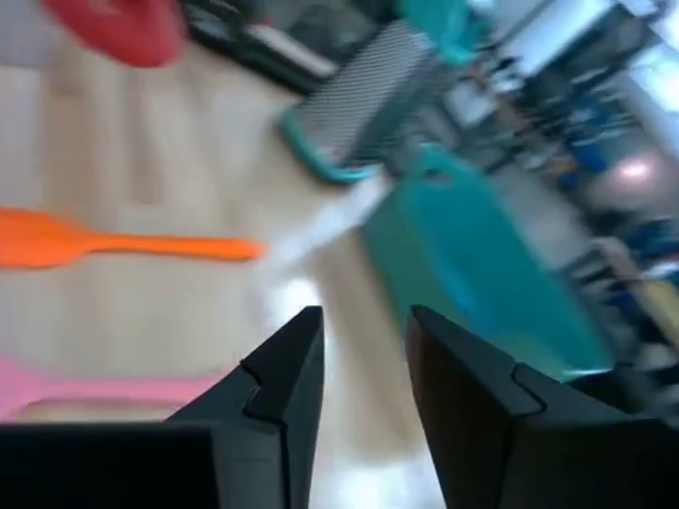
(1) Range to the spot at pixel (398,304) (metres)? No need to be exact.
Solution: I'd say 0.47 m.
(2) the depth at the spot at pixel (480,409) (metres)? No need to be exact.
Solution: I'd estimate 0.07 m.
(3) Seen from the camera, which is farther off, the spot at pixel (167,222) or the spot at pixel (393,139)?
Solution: the spot at pixel (393,139)
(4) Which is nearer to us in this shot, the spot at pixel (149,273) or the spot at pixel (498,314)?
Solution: Looks like the spot at pixel (149,273).
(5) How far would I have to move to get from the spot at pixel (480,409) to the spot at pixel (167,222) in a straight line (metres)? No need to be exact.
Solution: Close to 0.31 m.
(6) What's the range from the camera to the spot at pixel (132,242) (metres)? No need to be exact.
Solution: 0.30 m.
